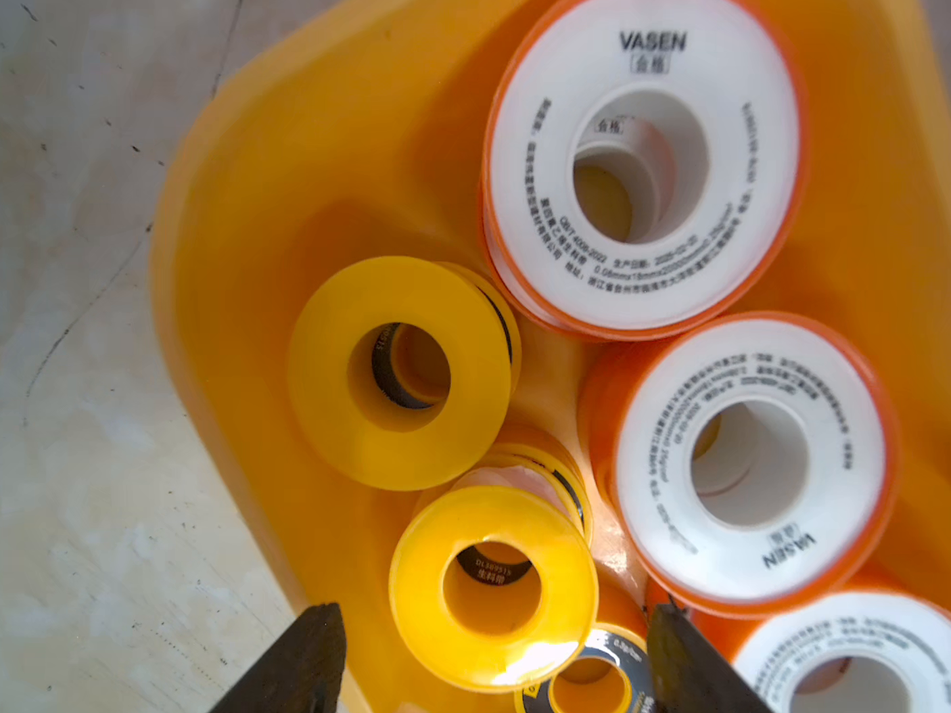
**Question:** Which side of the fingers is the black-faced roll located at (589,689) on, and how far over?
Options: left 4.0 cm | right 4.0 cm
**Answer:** right 4.0 cm

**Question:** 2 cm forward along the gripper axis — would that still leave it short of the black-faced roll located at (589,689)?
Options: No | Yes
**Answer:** Yes

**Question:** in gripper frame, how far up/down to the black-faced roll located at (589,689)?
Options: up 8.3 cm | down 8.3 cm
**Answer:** down 8.3 cm

